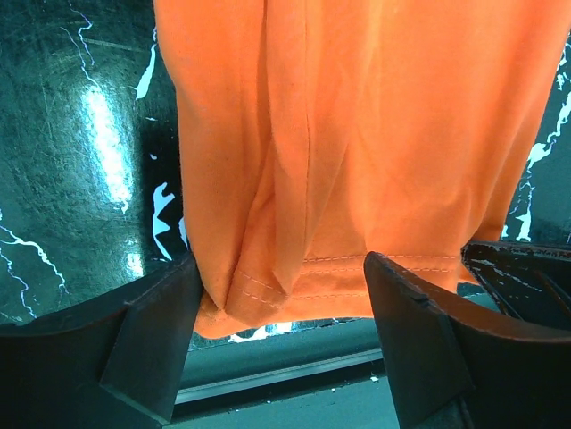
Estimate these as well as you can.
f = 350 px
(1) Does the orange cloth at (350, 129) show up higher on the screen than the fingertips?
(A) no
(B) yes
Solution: (B) yes
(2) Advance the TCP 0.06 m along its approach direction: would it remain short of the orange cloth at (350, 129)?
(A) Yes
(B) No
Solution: (B) No
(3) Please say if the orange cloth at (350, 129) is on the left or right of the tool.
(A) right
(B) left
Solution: (A) right
